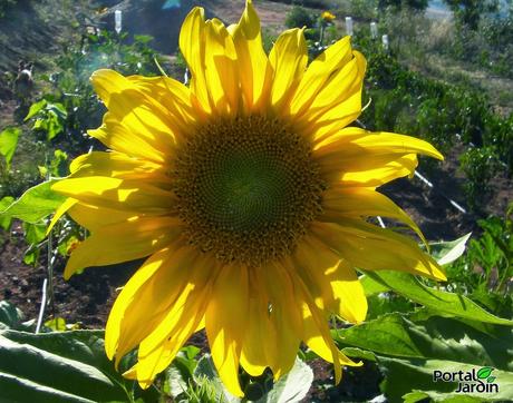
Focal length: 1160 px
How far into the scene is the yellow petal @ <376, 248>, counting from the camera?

Looks like 29.8 inches.

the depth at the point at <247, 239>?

Depth: 31.8 inches.

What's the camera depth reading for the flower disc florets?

Looks like 31.4 inches.

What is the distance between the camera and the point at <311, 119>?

About 30.9 inches from the camera.

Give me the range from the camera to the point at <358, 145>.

It's about 30.4 inches away.

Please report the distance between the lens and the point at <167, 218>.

30.9 inches.

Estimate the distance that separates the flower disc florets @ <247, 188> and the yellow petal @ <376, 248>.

4.0 inches

